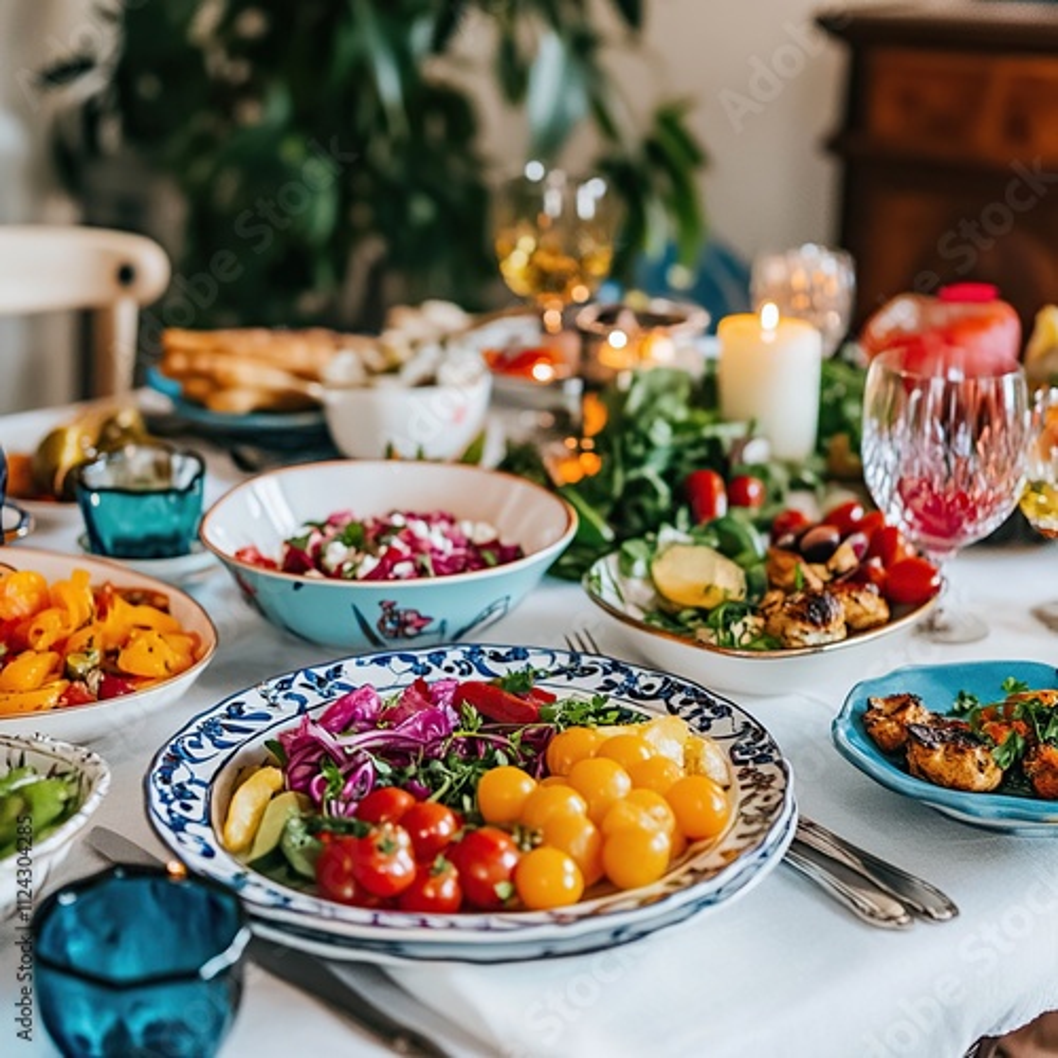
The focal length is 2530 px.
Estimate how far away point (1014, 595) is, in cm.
138.0
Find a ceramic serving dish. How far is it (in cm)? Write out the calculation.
Pixel: (470, 938)
Edge pixels: (147, 798), (788, 817)
Size in pixels = √((788 − 147)² + (817 − 798)²) = 641 px
Physical size ≈ 25.9 cm
Depth = focal length × physical size / size in pixels = 2530 × 25.9 / 641 = 102.2 cm
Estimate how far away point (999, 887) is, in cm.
105.1
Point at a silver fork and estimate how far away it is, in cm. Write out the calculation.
Pixel: (815, 858)
Edge pixels: (566, 633), (908, 925)
Size in pixels = √((908 − 566)² + (925 − 633)²) = 450 px
Physical size ≈ 18.5 cm
Depth = focal length × physical size / size in pixels = 2530 × 18.5 / 450 = 104.0 cm
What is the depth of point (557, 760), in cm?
105.2
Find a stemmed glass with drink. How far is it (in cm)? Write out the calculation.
Pixel: (944, 455)
Edge pixels: (940, 350), (955, 642)
Size in pixels = √((955 − 940)² + (642 − 350)²) = 292 px
Physical size ≈ 15.0 cm
Depth = focal length × physical size / size in pixels = 2530 × 15.0 / 292 = 130.0 cm
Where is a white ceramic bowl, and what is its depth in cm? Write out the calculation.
Pixel: (386, 599)
Edge pixels: (212, 549), (572, 536)
Size in pixels = √((572 − 212)² + (549 − 536)²) = 360 px
Physical size ≈ 19.1 cm
Depth = focal length × physical size / size in pixels = 2530 × 19.1 / 360 = 134.2 cm
